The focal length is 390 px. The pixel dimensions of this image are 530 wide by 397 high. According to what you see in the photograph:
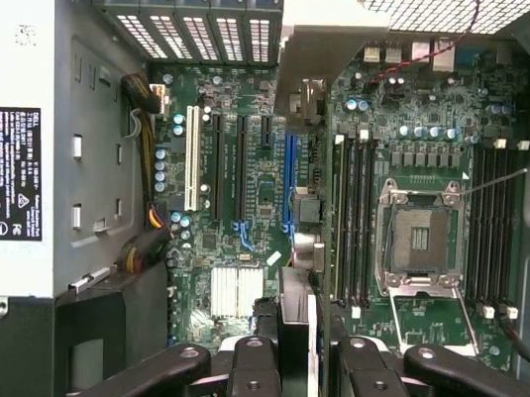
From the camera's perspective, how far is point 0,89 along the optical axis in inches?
7.46

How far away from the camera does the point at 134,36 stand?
27.2cm

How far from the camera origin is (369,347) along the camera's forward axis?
0.106 metres

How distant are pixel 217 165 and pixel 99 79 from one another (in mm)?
117

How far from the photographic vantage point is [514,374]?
33.8 centimetres

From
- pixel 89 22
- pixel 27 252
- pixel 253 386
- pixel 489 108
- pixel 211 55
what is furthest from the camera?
pixel 489 108

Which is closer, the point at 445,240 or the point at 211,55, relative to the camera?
the point at 211,55

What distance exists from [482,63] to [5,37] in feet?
1.131

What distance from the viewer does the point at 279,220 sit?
33.6cm

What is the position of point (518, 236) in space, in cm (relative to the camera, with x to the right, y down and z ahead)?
(22.6, 3.4, 33.8)

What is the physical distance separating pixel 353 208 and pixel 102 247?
0.199m

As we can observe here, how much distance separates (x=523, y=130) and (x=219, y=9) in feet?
0.922

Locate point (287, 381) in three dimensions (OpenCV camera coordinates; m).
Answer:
(0.007, 0.055, 0.116)

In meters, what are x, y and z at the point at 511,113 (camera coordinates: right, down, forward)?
(0.216, -0.075, 0.333)

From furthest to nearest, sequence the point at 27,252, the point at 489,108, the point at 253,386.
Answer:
the point at 489,108 → the point at 27,252 → the point at 253,386

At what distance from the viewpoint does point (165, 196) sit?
0.334 meters

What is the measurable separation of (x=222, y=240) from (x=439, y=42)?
0.781 ft

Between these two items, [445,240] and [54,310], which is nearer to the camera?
[54,310]

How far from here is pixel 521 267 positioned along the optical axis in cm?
33.5

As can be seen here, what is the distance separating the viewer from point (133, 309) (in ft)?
0.791

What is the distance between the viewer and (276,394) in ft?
0.265
